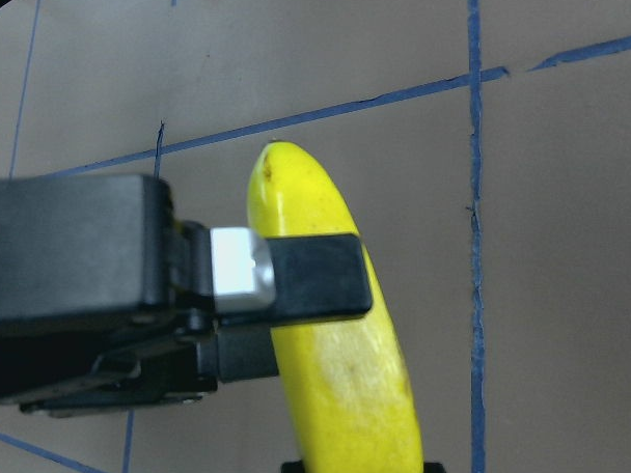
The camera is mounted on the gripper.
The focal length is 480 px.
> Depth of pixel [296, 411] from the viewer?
0.135 m
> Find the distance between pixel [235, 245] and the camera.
0.122 m
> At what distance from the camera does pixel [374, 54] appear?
0.452 m
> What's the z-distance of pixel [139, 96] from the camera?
0.658 m
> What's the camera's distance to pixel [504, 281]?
0.355 m
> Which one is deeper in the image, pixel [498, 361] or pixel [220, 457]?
pixel [220, 457]
